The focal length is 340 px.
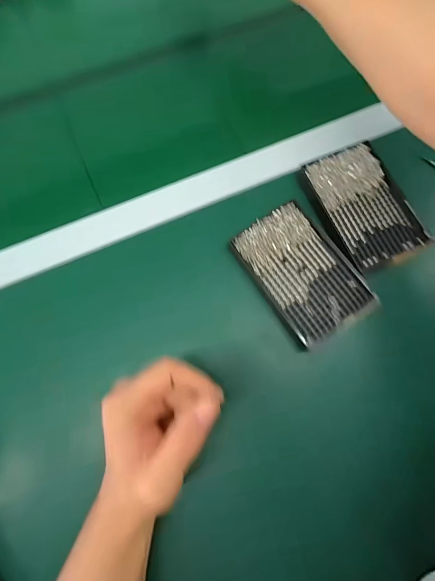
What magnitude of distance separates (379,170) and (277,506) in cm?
36.8

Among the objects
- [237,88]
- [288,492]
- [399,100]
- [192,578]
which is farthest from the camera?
[237,88]

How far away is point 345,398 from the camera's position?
1.214 feet

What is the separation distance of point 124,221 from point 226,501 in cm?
32.9

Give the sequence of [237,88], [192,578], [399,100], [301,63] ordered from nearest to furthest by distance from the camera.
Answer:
[399,100] < [192,578] < [301,63] < [237,88]

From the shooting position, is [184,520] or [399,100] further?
[184,520]

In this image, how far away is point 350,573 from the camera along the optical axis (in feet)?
1.09

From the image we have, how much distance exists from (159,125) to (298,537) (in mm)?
565

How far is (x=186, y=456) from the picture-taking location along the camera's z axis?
232 mm

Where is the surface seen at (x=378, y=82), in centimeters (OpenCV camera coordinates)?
(14.6, -18.8, 28.1)

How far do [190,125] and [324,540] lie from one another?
1.868 feet

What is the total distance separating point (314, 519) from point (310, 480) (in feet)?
0.10

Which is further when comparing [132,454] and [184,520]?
[184,520]

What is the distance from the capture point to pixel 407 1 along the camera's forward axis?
0.24 m

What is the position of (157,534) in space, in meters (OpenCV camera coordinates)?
(-0.053, 0.214, 0.333)

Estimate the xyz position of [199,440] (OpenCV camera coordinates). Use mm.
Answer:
(-11, 95, 235)

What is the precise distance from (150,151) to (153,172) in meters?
0.03

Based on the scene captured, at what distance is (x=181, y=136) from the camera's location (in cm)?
54.7

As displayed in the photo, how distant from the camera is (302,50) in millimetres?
458

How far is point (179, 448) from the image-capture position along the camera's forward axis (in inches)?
9.14

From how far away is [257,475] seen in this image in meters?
0.37

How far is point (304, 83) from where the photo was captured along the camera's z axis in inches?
18.83
